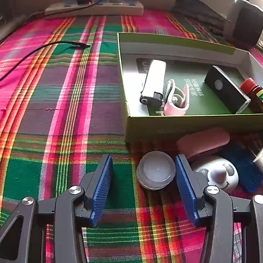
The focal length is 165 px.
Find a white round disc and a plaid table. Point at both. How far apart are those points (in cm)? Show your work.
White round disc: pixel (156, 170), depth ~ 11.4 cm
Plaid table: pixel (40, 121), depth ~ 13.9 cm
Offset in the image plane ~ 11.4 cm
Depth offset = 13.9 - 11.4 = 2.5 cm
Straight-line distance = sqrt(offset in the image plane**2 + depth offset**2) = sqrt(11.4**2 + 2.5**2) = 11.7 cm
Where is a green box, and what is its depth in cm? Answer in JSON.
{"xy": [196, 121], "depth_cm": 12.7}
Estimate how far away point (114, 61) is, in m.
0.21
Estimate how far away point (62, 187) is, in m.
0.11
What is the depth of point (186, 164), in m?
0.10
